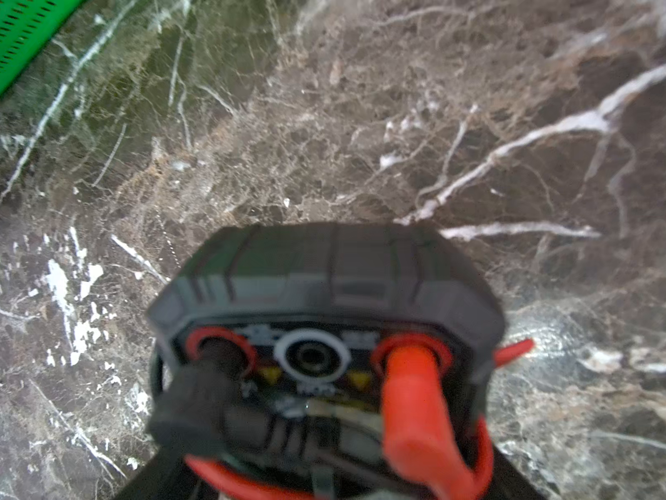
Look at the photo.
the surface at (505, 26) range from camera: 132 millimetres
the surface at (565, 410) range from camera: 143 millimetres
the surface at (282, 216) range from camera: 182 millimetres
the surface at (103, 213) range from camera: 241 millimetres
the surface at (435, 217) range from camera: 152 millimetres
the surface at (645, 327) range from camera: 129 millimetres
